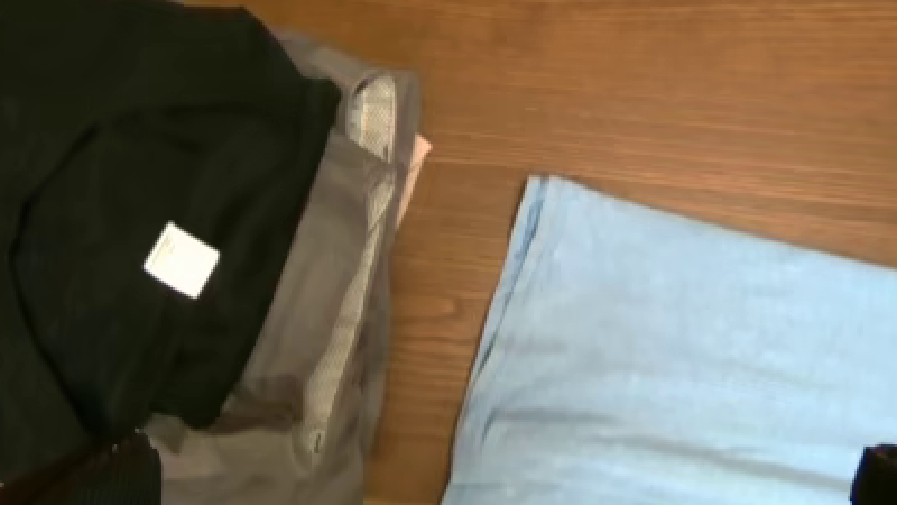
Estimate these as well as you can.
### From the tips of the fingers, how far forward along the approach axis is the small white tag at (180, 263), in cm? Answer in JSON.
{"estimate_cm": 24.3}

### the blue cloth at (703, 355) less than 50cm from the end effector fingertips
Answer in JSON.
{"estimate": true}

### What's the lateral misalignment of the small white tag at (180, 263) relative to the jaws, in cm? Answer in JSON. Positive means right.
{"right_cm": -16.3}

